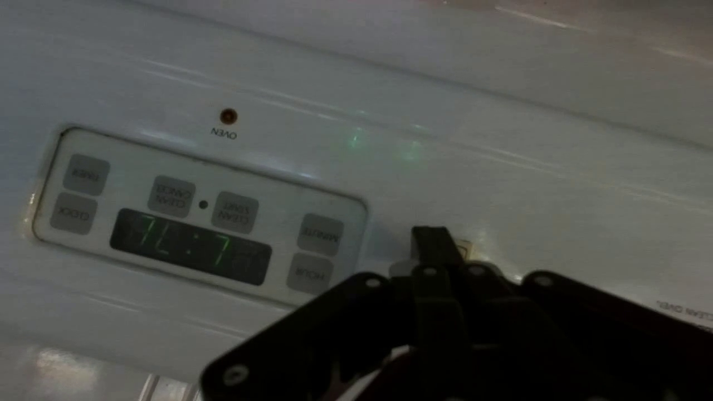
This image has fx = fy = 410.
> Tell me the coordinates of the square grey button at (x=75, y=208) in the camera's frame of reference, where the axes are x right, y up, z backward, in meters.
(-0.127, -0.002, -0.183)
> Camera-frame coordinates of the display (x right, y up, z backward), in meters?
(-0.062, -0.023, -0.183)
